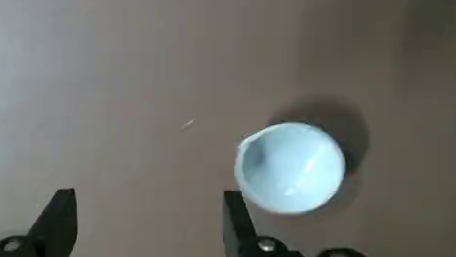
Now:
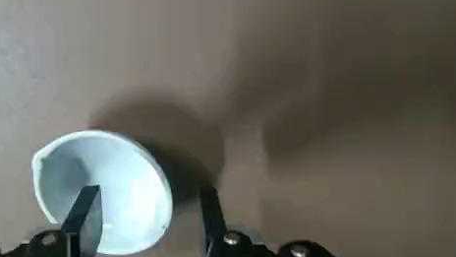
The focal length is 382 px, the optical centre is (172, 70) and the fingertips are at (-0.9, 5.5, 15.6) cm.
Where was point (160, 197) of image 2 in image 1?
[335, 166]
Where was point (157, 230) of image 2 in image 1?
[330, 191]
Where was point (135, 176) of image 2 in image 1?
[313, 153]
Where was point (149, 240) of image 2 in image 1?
[324, 199]
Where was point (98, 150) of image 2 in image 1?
[287, 136]
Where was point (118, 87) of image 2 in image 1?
[295, 95]
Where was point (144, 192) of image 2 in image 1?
[321, 163]
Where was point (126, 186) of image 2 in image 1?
[305, 161]
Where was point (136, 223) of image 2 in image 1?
[314, 186]
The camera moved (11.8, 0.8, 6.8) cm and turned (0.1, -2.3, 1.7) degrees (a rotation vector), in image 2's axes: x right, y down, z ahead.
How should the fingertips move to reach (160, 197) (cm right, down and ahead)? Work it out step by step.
Match in image 1: (335, 166)
Lens distortion: small
Without the rotation = (335, 166) rotated by (-0.1, 2.3, -1.7) degrees = (356, 163)
Shift in x = 356 − 160 = 196 px
Pixels from centre = 356 − 172 = 184 px
Depth = (focal length × move right − pixels from centre × move ahead) / shift = (382 × 11.8 − 184 × 6.8) / 196 = (4507.6 − 1251.2) / 196 = 3256.4 / 196 = 16.6 cm
Right of the camera = (x − centre x) × depth / focal length = (160 − 172) × 16.6 / 382 = -0.5 cm
Down from the camera = (y − centre y) × depth / focal length = (197 − 70) × 16.6 / 382 = 5.5 cm
From the fingertips = (right, down, depth) − fingertips = (-0.5, 5.5, 16.6) − (-0.9, 5.5, 15.6) = (0.4, 0.0, 1.0) cm
Between the fingers? maybe
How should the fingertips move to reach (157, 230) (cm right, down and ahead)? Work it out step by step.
Match in image 1: (330, 191)
Lens distortion: small
Without the rotation = (330, 191) rotated by (-0.1, 2.3, -1.7) degrees = (352, 189)
Shift in x = 352 − 157 = 195 px
Pixels from centre = 352 − 172 = 180 px
Depth = (focal length × move right − pixels from centre × move ahead) / shift = (382 × 11.8 − 180 × 6.8) / 195 = (4507.6 − 1224) / 195 = 3283.6 / 195 = 16.8 cm
Right of the camera = (x − centre x) × depth / focal length = (157 − 172) × 16.8 / 382 = -0.7 cm
Down from the camera = (y − centre y) × depth / focal length = (230 − 70) × 16.8 / 382 = 7.0 cm
From the fingertips = (right, down, depth) − fingertips = (-0.7, 7.0, 16.8) − (-0.9, 5.5, 15.6) = (0.2, 1.5, 1.2) cm
Between the fingers? no
